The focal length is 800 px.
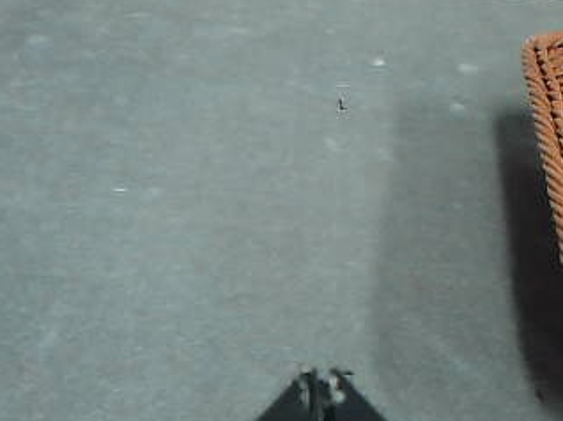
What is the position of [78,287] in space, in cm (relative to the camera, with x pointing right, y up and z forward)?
(-8.2, -3.1, 33.0)

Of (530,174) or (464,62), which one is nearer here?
(530,174)

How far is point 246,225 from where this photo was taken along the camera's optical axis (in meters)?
0.377

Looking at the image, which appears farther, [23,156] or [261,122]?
[261,122]

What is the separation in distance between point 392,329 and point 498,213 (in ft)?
0.374

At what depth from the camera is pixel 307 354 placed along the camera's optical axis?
11.97 inches

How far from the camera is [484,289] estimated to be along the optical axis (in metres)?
0.346

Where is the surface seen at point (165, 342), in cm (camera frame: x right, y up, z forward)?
(-4.4, -5.0, 30.5)

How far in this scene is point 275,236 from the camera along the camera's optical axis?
1.219 ft

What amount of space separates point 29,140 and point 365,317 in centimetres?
21.4

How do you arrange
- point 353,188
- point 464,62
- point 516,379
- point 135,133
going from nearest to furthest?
point 516,379
point 353,188
point 135,133
point 464,62

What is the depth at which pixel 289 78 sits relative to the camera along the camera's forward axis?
0.527 metres

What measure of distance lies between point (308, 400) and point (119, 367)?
19.0 cm

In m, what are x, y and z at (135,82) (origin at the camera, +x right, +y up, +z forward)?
(-0.090, 0.079, 0.505)

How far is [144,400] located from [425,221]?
0.173 m

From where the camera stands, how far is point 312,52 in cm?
57.1

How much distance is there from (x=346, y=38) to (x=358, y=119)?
0.139 meters

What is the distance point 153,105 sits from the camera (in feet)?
1.571

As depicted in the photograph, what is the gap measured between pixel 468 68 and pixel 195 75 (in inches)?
7.55

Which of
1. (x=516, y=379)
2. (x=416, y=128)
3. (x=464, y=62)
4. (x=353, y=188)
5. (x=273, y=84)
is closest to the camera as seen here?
(x=516, y=379)

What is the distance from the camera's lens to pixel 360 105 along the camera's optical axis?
499 millimetres

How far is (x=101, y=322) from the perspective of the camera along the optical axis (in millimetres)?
313

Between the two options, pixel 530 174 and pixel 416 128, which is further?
pixel 416 128
